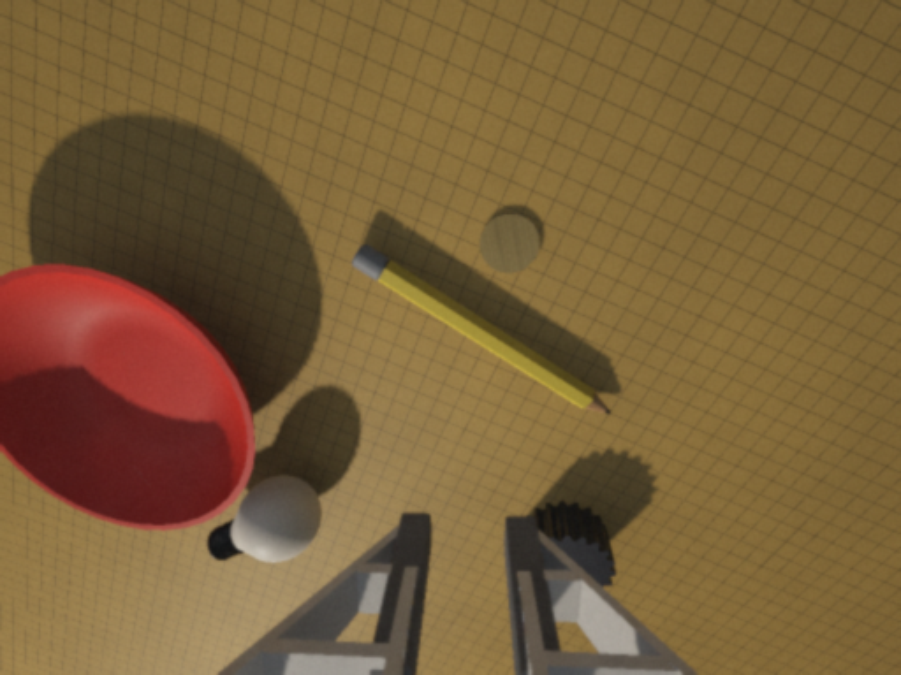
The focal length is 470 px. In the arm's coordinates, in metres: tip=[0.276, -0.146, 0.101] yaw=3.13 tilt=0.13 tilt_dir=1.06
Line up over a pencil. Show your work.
Pencil: pixel (476, 327)
Spot straight below the gripper: (489, 316)
Gap right in the image ≈ -0.004 m
Gap up in the image ≈ -0.001 m
Image right, in the arm's axes = (cos(yaw), sin(yaw)) = (cos(3.13), sin(3.13)) = (-1.000, 0.012)
Image up, in the arm's axes = (-sin(yaw), cos(yaw)) = (-0.012, -1.000)
Move = gap right × image right + gap up × image up = -0.004 × (-1.000, 0.012) + (-0.001) × (-0.012, -1.000) = (0.004, 0.001) m
New position = tip + move = (0.276, -0.146) + (0.004, 0.001) = (0.280, -0.145) m
Length of the move = √(0.004² + 0.001²) = 0.004 m
Lined up already (within 0.02 m)? 0.004 < 0.02, so yes
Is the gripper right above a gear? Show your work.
Gear: pixel (579, 538)
Spot straight below the gripper: (489, 316)
Gap right in the image ≈ 0.042 m
Gap up in the image ≈ -0.093 m
Image right, in the arm's axes = (cos(yaw), sin(yaw)) = (cos(3.13), sin(3.13)) = (-1.000, 0.012)
Image up, in the arm's axes = (-sin(yaw), cos(yaw)) = (-0.012, -1.000)
Move = gap right × image right + gap up × image up = 0.042 × (-1.000, 0.012) + (-0.093) × (-0.012, -1.000) = (-0.041, 0.094) m
New position = tip + move = (0.276, -0.146) + (-0.041, 0.094) = (0.235, -0.052) m
Length of the move = √((-0.041)² + 0.094²) = 0.103 m
Lined up (within 0.02 m)? 0.103 ≥ 0.02, so no
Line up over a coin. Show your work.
Coin: pixel (509, 243)
Spot straight below the gripper: (489, 316)
Gap right in the image ≈ 0.007 m
Gap up in the image ≈ 0.030 m
Image right, in the arm's axes = (cos(yaw), sin(yaw)) = (cos(3.13), sin(3.13)) = (-1.000, 0.012)
Image up, in the arm's axes = (-sin(yaw), cos(yaw)) = (-0.012, -1.000)
Move = gap right × image right + gap up × image up = 0.007 × (-1.000, 0.012) + 0.030 × (-0.012, -1.000) = (-0.007, -0.030) m
New position = tip + move = (0.276, -0.146) + (-0.007, -0.030) = (0.269, -0.176) m
Length of the move = √((-0.007)² + (-0.030)²) = 0.031 m
Lined up already (within 0.02 m)? 0.031 ≥ 0.02, so no
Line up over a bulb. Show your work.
Bulb: pixel (270, 522)
Spot straight below the gripper: (489, 316)
Gap right in the image ≈ -0.090 m
Gap up in the image ≈ -0.085 m
Image right, in the arm's axes = (cos(yaw), sin(yaw)) = (cos(3.13), sin(3.13)) = (-1.000, 0.012)
Image up, in the arm's axes = (-sin(yaw), cos(yaw)) = (-0.012, -1.000)
Move = gap right × image right + gap up × image up = -0.090 × (-1.000, 0.012) + (-0.085) × (-0.012, -1.000) = (0.091, 0.084) m
New position = tip + move = (0.276, -0.146) + (0.091, 0.084) = (0.367, -0.062) m
Length of the move = √(0.091² + 0.084²) = 0.124 m
Lined up already (within 0.02 m)? 0.124 ≥ 0.02, so no
